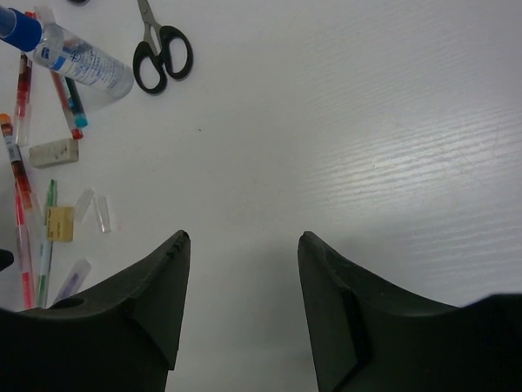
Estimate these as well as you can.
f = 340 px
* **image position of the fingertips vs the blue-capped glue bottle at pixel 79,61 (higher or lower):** lower
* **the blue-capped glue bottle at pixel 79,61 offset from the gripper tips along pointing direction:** 158 millimeters
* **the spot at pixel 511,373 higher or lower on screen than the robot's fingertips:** lower
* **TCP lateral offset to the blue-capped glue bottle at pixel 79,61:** 123 millimeters left
